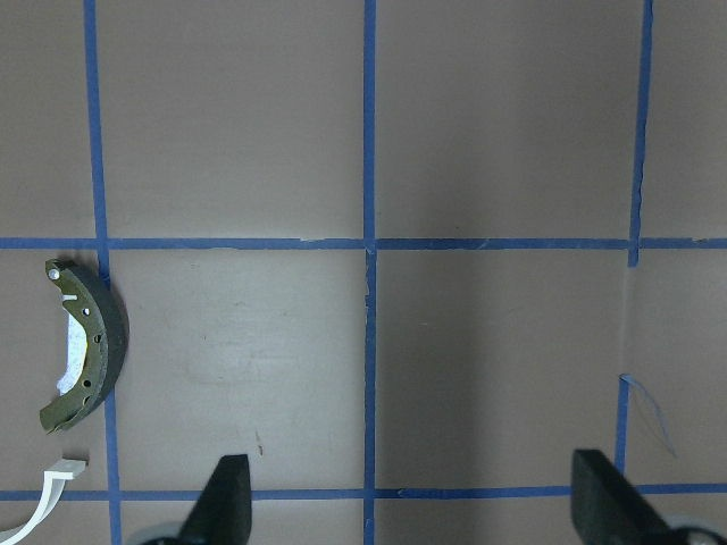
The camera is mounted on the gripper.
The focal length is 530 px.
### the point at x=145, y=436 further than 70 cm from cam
no

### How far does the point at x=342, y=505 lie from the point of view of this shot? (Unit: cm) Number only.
50.5

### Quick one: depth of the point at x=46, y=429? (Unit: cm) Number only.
46.7

